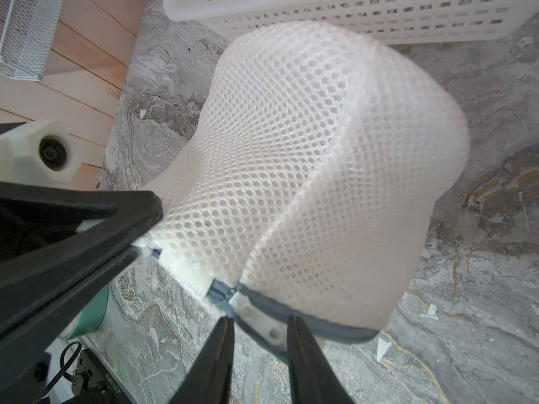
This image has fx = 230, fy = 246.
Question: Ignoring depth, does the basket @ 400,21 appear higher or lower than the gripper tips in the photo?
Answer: higher

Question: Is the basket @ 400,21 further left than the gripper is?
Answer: nope

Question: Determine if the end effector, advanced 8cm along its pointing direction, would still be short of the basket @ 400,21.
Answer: yep

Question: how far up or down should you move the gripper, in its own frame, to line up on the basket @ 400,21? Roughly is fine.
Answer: up 13cm

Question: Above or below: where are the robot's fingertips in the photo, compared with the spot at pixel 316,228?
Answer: below

